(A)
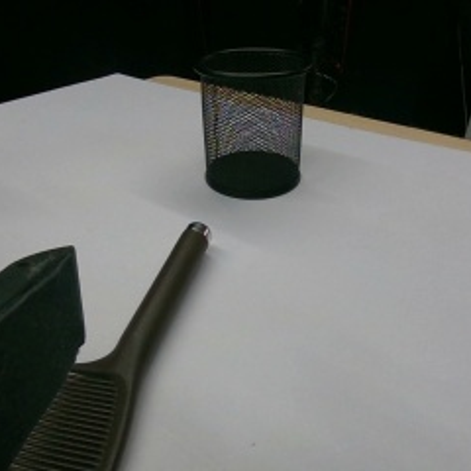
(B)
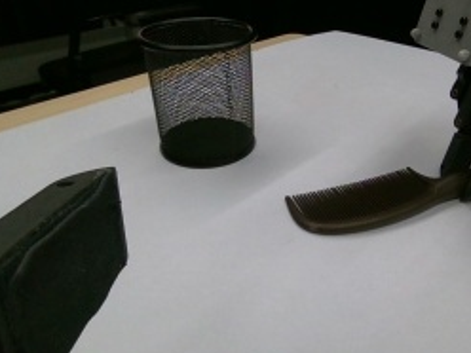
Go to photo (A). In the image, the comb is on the left.
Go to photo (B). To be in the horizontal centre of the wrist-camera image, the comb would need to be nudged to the left.
